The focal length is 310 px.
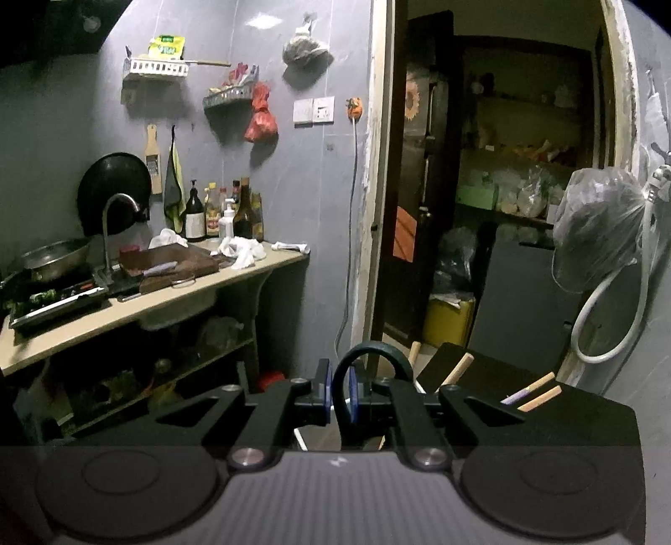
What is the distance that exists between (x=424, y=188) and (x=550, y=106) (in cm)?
106.3

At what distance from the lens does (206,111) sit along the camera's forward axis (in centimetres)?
112.7

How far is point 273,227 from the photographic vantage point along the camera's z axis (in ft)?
4.00

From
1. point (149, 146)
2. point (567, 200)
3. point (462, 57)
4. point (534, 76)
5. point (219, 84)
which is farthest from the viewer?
point (462, 57)

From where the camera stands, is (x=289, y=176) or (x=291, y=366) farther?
(x=291, y=366)

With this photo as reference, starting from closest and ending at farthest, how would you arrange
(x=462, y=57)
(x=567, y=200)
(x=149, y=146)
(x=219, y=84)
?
(x=567, y=200)
(x=149, y=146)
(x=219, y=84)
(x=462, y=57)

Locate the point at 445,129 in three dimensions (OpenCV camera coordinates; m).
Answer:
(0.560, -0.850, 1.429)

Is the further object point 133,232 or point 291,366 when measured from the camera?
point 291,366

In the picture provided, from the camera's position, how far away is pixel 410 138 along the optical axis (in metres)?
1.58

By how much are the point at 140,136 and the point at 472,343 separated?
1633 mm

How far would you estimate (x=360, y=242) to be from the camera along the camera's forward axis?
1007mm

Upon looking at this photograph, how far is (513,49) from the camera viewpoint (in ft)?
4.37

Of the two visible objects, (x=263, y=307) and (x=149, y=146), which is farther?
(x=263, y=307)

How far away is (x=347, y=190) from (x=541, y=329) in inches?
35.53

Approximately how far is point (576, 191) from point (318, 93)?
0.85m

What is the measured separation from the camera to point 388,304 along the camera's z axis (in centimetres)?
201.1

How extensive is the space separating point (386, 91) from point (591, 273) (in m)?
0.77

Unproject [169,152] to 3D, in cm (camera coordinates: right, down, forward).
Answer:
(-71.0, -57.4, 107.1)

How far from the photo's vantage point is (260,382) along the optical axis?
131.7 centimetres

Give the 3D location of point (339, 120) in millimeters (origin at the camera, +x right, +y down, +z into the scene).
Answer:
(2, -549, 907)

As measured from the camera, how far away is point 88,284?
2.108 feet

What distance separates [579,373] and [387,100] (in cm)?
100.0

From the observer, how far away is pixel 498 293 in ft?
3.67
